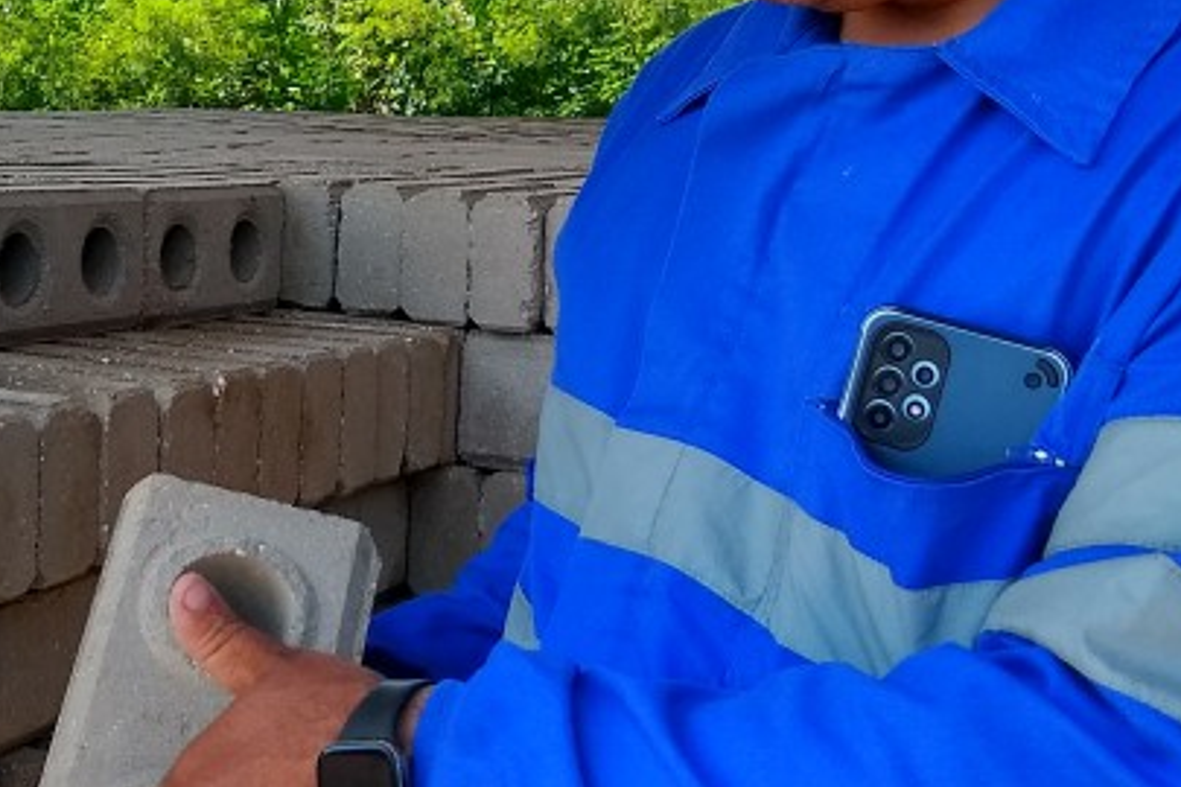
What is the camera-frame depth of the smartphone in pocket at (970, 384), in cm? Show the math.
Edges: (848, 375), (1043, 427)
Physical span parallel to the image plane ≈ 13.3 cm
Apparent span = √((1043 - 848)² + (427 - 375)²) = 202 px
Focal length ≈ 2380 px
Depth = focal length × physical span / apparent span = 2380 × 13.3 / 202 = 156.7 cm
